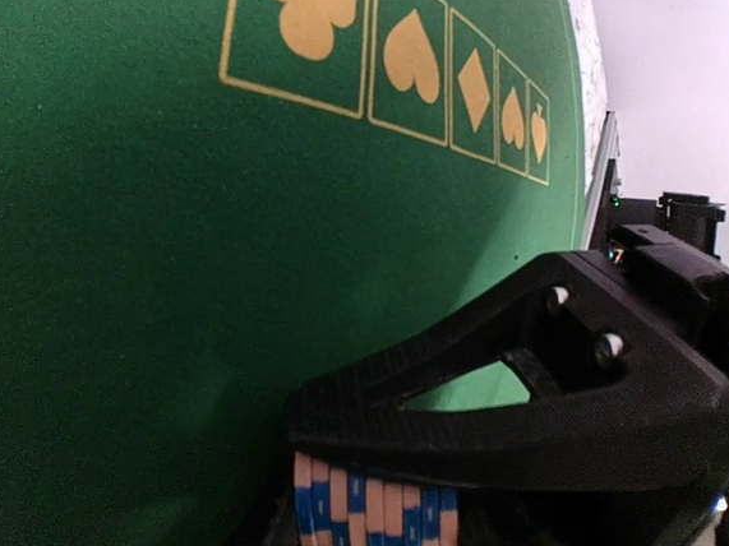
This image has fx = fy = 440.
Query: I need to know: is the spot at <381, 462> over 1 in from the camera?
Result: Yep.
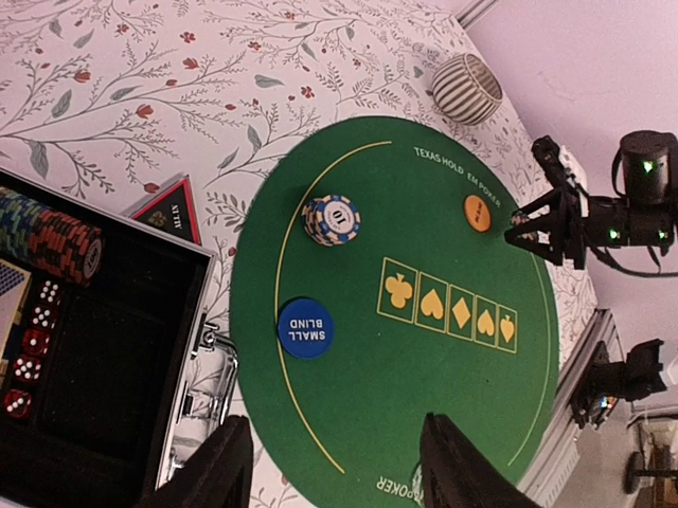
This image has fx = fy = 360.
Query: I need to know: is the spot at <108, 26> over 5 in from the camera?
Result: Yep.
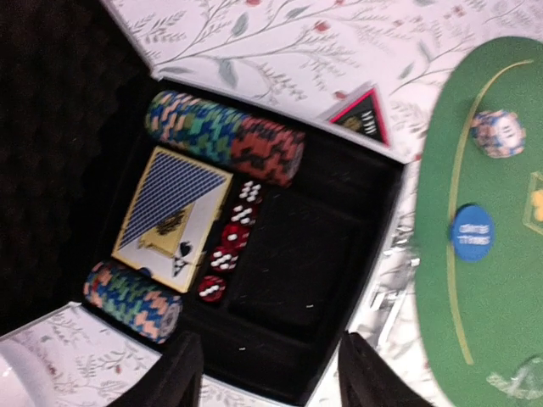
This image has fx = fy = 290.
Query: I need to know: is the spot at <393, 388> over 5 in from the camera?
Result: Nope.
